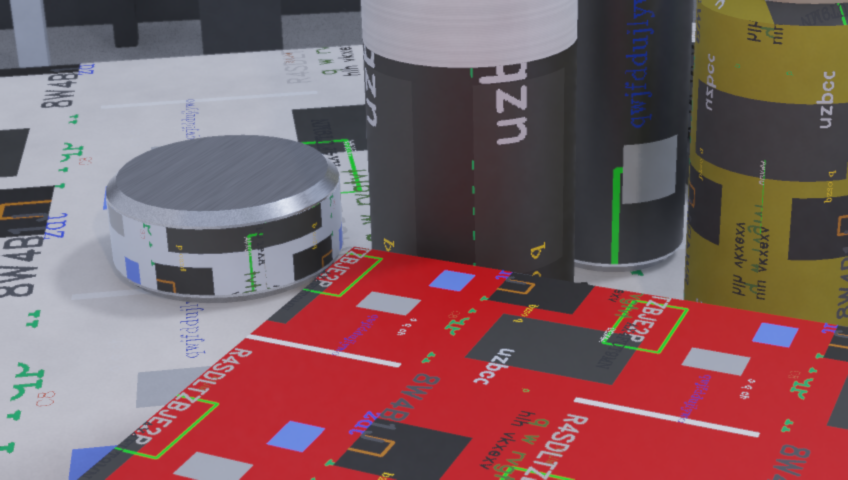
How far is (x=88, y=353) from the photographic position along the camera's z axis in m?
0.514

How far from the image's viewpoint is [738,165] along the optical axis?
44.5cm

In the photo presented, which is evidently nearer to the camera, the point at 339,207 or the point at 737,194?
the point at 737,194

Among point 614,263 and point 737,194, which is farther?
point 614,263

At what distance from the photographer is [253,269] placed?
1.769 ft

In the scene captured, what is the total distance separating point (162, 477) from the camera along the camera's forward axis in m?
0.325

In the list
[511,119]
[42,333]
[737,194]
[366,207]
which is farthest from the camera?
[366,207]

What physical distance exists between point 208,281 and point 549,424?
0.225m

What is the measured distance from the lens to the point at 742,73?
0.434 metres

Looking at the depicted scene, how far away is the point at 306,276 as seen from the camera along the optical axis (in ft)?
1.813

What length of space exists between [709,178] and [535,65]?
74 millimetres

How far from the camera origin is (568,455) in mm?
328

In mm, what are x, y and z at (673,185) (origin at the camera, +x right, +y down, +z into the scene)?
(89, -19, 552)

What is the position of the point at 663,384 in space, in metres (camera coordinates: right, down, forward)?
(0.055, 0.033, 0.355)

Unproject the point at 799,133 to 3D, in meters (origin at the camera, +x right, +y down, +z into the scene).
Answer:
(0.104, -0.030, 0.433)

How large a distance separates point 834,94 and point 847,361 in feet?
0.313

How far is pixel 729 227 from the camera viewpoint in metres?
0.454

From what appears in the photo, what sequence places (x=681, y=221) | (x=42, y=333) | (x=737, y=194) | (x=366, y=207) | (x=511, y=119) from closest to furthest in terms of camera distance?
(x=511, y=119)
(x=737, y=194)
(x=42, y=333)
(x=681, y=221)
(x=366, y=207)

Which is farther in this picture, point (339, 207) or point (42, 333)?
point (339, 207)

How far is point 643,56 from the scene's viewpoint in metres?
0.525

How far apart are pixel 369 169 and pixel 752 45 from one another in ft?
0.369

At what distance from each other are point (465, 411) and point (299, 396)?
3.9cm

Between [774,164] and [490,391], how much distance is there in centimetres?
13.1
